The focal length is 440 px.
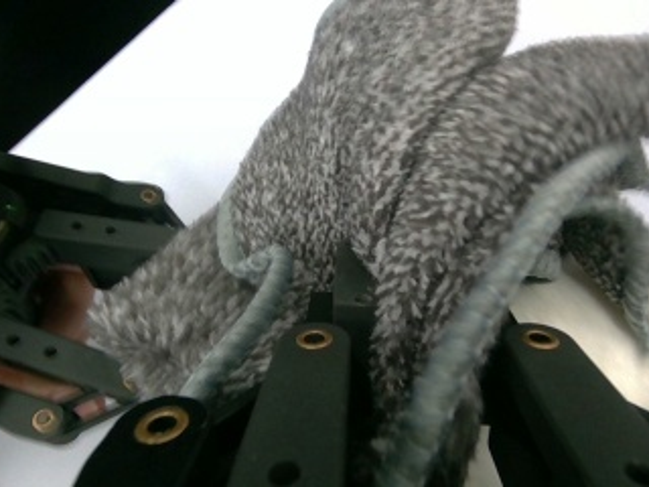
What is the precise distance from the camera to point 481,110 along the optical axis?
0.07 meters

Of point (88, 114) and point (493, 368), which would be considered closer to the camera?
point (493, 368)

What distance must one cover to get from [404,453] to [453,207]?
0.04 meters

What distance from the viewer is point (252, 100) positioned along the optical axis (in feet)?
0.96

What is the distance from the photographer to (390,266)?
0.08 metres

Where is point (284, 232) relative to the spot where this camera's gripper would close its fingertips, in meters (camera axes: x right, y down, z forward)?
(-0.029, -0.011, 0.003)

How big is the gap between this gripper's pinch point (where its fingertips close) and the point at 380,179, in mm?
38

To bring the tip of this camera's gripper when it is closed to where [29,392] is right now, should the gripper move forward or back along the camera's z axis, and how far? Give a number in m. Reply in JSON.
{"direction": "forward", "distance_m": 0.064}

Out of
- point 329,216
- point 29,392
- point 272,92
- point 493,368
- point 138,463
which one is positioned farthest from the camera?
point 272,92

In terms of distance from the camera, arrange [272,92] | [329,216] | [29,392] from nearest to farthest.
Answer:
[329,216] → [29,392] → [272,92]

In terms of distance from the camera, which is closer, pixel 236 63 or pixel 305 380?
pixel 305 380

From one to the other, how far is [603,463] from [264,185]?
0.10 m

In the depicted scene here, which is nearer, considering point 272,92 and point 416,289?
point 416,289

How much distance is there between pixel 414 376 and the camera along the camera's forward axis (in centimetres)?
7.3

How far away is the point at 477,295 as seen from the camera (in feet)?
0.23

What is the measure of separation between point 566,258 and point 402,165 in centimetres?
5.1

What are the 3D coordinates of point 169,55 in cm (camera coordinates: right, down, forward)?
(-11.2, -13.6, 33.0)

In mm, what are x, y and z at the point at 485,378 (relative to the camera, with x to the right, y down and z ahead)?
(28, 24, 75)

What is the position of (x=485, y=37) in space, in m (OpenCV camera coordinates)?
(0.030, -0.038, 0.078)

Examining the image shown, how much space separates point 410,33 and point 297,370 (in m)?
0.07

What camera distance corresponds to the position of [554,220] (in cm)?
7.1

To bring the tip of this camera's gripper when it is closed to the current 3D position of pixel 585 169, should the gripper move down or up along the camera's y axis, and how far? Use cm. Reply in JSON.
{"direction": "up", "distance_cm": 2.1}

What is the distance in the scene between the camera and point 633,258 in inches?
3.48

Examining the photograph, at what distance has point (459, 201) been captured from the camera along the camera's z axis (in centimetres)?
7.1

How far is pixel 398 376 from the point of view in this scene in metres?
0.07
